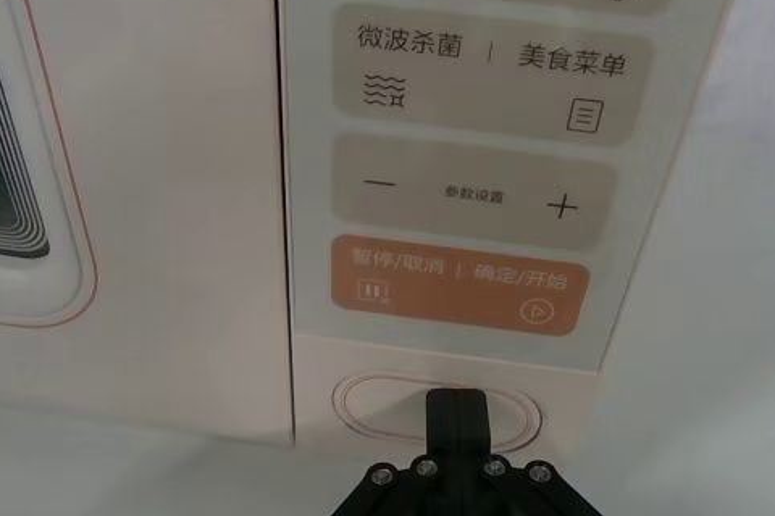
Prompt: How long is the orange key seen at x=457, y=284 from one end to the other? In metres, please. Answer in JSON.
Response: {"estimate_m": 0.058}

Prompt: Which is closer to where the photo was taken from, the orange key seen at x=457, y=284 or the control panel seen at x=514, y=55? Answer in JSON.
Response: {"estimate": "control panel"}

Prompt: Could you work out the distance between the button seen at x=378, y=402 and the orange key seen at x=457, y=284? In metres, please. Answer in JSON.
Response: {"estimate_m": 0.050}

